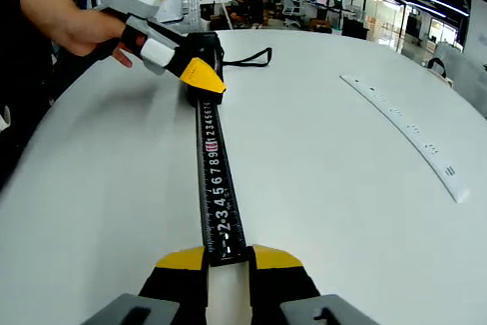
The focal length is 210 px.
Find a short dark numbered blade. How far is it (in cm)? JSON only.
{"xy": [224, 239], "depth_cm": 12.0}
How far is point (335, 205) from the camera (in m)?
0.15
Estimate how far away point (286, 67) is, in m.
0.36
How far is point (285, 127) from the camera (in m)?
0.22
